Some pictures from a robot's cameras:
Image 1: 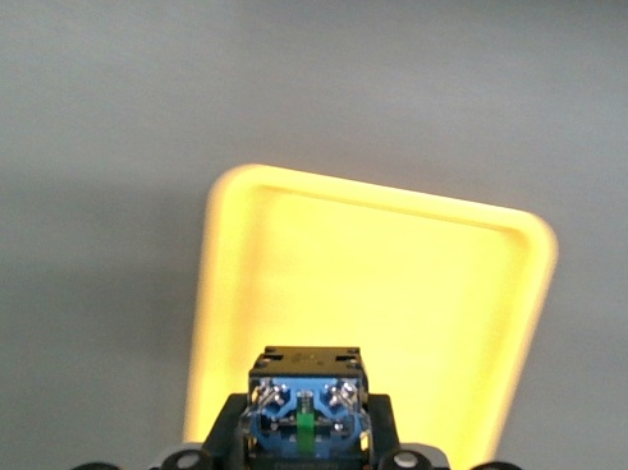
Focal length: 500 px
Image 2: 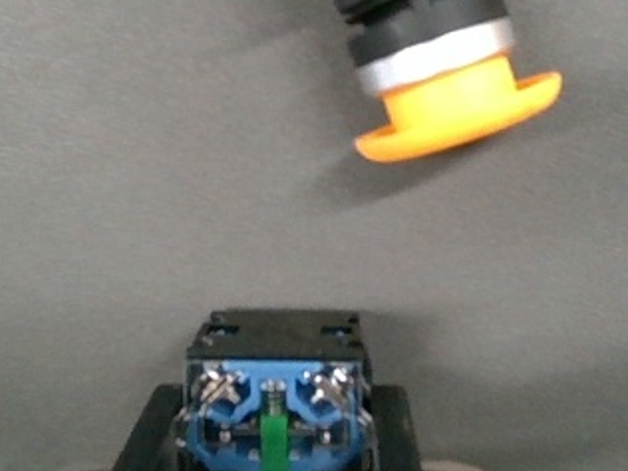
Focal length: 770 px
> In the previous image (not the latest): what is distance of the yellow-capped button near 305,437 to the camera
roughly 13.9 centimetres
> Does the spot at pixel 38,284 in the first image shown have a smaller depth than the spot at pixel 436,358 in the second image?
no
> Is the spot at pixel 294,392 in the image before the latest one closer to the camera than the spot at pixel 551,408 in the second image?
yes
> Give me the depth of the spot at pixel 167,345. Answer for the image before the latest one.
roughly 44.4 centimetres
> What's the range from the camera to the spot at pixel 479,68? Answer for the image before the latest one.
roughly 37.6 centimetres
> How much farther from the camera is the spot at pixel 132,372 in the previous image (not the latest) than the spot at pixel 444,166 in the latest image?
28.9 centimetres
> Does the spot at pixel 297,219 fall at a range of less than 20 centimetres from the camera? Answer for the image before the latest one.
no
